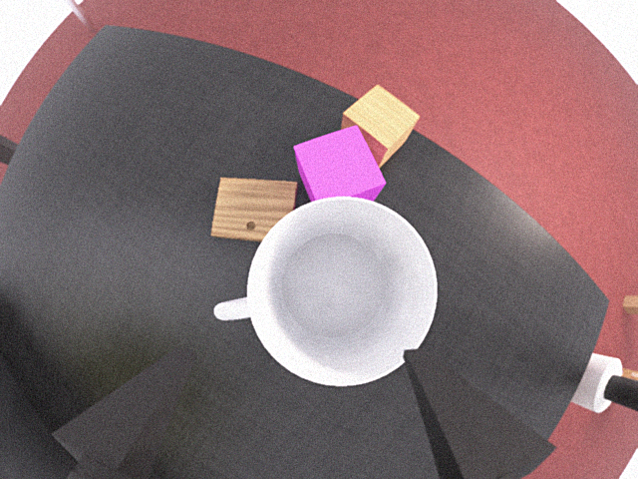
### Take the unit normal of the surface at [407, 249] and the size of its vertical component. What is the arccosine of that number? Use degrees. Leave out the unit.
90

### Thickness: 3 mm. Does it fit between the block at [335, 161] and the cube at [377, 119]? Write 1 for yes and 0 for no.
1

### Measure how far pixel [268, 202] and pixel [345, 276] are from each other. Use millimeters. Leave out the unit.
95

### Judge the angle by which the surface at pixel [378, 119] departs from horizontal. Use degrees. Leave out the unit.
0

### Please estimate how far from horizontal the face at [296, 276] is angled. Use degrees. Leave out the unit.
0

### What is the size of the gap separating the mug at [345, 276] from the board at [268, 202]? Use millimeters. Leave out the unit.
6

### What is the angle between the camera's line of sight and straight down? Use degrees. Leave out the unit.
8

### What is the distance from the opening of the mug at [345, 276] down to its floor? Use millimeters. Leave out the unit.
103

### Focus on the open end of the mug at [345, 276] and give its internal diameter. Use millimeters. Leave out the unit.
93

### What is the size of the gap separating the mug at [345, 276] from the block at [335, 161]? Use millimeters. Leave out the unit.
11

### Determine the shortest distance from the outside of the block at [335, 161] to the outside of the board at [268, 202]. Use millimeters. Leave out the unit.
6

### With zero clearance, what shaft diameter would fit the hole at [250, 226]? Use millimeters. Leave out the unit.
9

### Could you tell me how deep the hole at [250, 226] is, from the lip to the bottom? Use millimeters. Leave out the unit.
5

